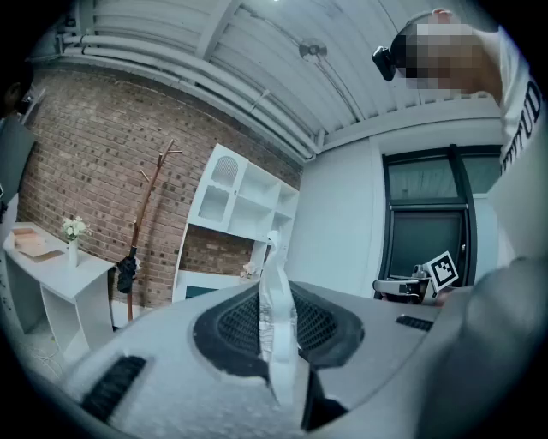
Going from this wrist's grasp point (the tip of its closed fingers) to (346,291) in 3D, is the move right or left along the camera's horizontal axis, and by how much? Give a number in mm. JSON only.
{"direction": "right", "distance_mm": 666}

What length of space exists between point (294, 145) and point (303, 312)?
5.850 feet

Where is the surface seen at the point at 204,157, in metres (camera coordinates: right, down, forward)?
(-0.699, -0.608, 1.114)

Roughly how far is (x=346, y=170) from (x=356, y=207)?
53.8cm

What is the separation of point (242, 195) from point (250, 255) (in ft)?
2.38

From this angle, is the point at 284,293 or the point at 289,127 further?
the point at 289,127

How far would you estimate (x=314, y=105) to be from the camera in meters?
1.25

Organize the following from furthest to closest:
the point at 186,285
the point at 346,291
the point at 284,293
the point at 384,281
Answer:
1. the point at 346,291
2. the point at 186,285
3. the point at 384,281
4. the point at 284,293

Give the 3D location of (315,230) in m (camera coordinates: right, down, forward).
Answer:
(0.488, 0.136, 1.523)

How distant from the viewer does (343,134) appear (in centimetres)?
144.7

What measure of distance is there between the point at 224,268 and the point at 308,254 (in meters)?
0.96

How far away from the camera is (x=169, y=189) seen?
93.8 centimetres

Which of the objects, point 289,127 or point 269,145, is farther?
point 269,145

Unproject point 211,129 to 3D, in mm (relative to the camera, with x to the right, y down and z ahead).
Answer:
(-672, -948, 1138)

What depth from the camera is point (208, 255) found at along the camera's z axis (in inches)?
45.54

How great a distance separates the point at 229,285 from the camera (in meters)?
1.11

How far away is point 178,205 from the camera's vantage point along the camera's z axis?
0.99 metres

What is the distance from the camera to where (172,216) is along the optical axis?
0.96 m

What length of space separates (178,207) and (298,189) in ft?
5.22

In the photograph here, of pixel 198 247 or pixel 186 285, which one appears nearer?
pixel 186 285

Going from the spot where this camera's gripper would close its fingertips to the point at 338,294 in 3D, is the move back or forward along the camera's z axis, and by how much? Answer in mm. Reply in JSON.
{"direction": "back", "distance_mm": 31}

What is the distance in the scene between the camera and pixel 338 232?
130.3 centimetres

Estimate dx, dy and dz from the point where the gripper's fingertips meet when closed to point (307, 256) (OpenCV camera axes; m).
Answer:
(0.381, 0.398, 1.374)

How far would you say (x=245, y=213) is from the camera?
4.331 ft

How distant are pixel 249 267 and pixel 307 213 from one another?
1.02 meters

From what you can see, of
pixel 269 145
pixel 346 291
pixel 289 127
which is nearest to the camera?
pixel 346 291

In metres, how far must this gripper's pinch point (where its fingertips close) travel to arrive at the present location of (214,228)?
0.91
